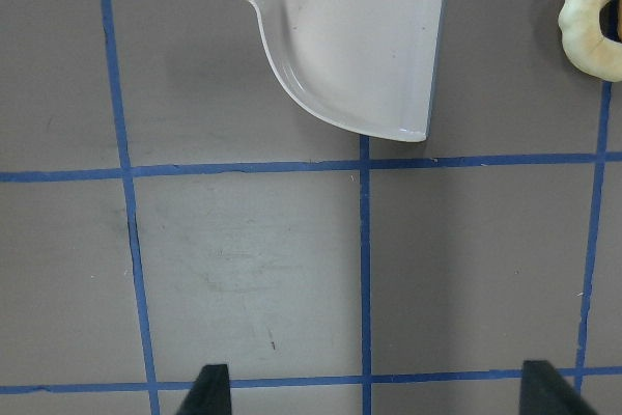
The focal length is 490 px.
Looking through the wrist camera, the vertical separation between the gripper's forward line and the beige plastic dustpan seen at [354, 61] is 14.9 cm up.
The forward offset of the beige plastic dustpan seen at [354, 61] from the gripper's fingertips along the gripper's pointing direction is 34.0 cm.
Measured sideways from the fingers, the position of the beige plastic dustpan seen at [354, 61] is 0.6 cm left.
